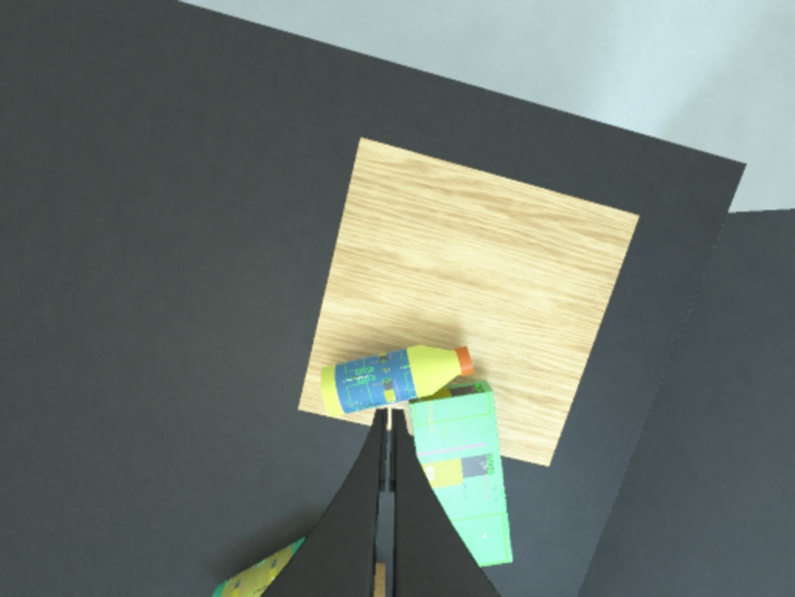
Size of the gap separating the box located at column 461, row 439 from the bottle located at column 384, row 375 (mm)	5
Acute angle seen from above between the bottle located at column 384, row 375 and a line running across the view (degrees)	13
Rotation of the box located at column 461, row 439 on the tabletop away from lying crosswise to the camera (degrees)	81
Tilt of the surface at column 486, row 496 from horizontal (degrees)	0
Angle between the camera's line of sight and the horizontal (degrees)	80
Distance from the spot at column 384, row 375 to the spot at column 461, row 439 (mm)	120
